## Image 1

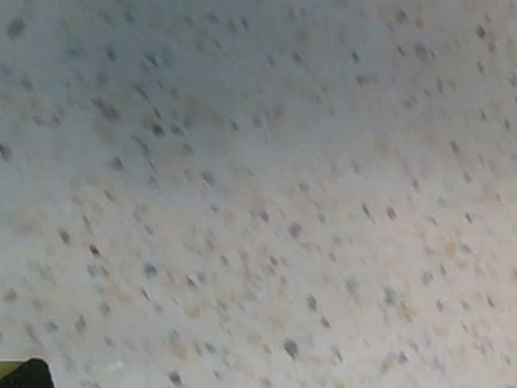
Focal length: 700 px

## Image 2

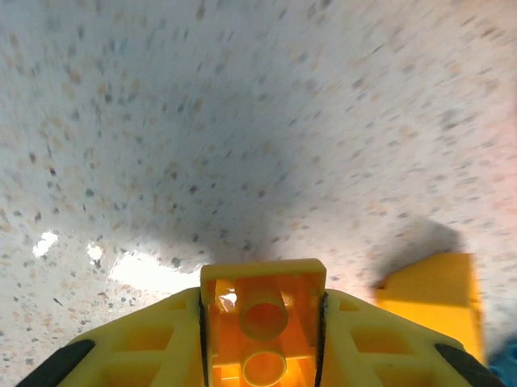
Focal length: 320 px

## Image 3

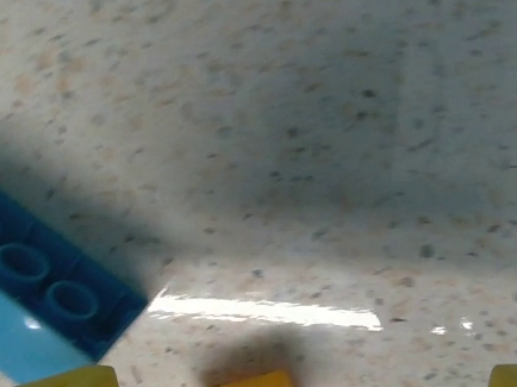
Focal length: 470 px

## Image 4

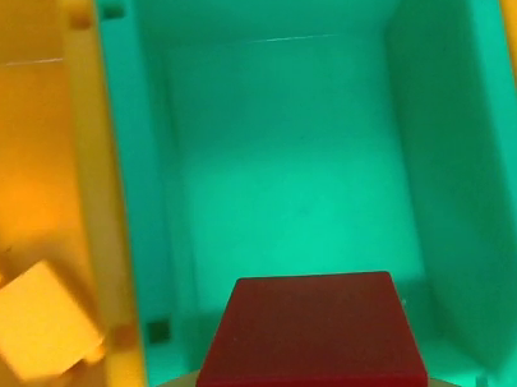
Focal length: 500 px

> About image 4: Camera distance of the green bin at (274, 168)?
~21.7 cm
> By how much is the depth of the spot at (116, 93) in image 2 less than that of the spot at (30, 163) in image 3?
3.5 cm
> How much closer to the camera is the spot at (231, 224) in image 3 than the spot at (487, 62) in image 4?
2.1 cm
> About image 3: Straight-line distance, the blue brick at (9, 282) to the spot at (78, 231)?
~2.5 cm
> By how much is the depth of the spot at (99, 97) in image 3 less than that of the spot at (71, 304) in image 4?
6.4 cm
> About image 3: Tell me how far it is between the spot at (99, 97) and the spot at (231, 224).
~4.8 cm
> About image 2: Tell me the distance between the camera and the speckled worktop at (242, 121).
~10.8 cm
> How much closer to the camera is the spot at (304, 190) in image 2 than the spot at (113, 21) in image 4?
2.7 cm
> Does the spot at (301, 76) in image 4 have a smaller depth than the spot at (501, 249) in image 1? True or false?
False
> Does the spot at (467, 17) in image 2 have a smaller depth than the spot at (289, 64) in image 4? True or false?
True
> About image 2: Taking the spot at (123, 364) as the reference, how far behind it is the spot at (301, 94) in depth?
~5.1 cm
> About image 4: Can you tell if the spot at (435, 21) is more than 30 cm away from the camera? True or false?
False
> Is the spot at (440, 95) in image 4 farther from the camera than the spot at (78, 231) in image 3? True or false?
True
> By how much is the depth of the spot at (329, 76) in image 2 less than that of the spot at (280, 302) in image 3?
2.3 cm
